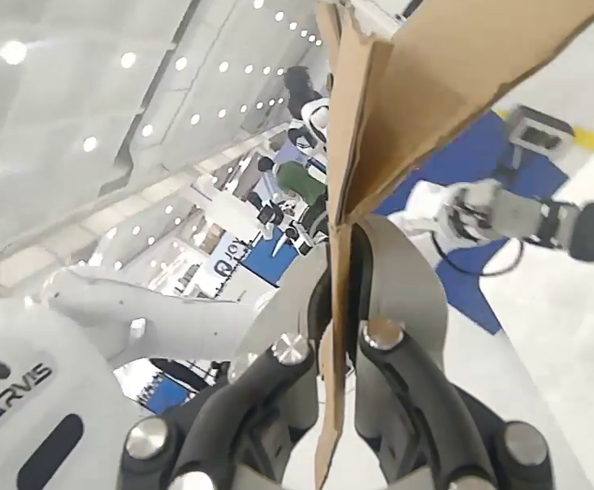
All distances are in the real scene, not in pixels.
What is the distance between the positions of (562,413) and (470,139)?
3.380 ft

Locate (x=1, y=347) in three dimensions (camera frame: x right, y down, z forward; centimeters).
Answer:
(-23.4, 8.2, 31.4)

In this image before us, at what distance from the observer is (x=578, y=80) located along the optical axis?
2192mm

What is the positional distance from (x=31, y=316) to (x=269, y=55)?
7341 mm

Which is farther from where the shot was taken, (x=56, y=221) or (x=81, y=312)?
(x=56, y=221)

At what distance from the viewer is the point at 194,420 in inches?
3.11

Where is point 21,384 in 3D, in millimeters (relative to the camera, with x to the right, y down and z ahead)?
(-210, 107, 302)

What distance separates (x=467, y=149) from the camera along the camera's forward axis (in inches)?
48.64

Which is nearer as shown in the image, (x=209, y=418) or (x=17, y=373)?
(x=209, y=418)

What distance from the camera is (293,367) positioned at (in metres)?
0.081

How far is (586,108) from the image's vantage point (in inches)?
77.11

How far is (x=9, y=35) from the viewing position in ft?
10.532

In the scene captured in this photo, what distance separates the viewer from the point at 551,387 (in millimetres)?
426

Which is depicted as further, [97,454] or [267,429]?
[97,454]

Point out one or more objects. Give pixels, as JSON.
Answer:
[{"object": "cardboard", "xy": [429, 52]}]

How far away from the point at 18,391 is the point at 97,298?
0.207m

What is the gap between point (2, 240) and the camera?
14.179ft

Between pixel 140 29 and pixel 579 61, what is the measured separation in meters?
4.394
